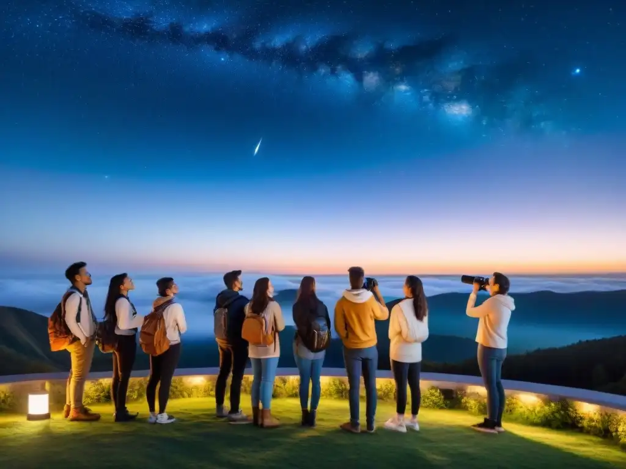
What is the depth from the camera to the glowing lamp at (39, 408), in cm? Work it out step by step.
Edges: (38, 393), (38, 420)
Actual span across the view ≈ 29.9 cm
Span in pixels = 420 − 393 = 27 px
Focal length ≈ 510 px
Depth = focal length × actual span ÷ span in pixels = 510 × 29.9 ÷ 27 = 564.8 cm
